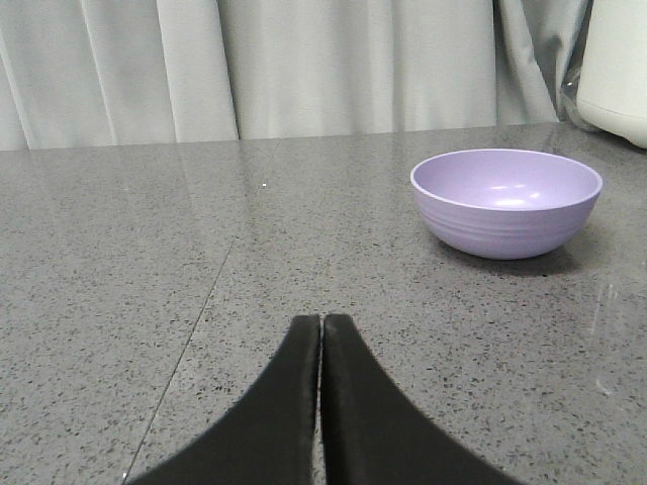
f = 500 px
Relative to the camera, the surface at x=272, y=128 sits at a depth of 75.6 centimeters.
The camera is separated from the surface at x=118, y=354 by 30.3 centimeters.
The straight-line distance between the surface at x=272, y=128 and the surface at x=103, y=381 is 53.0 centimeters.
